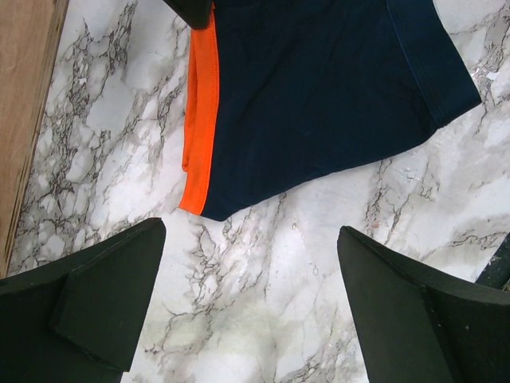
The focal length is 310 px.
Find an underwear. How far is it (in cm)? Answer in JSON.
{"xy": [307, 89], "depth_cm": 25.5}
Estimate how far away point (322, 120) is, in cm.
25.3
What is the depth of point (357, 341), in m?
0.274
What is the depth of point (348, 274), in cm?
13.0
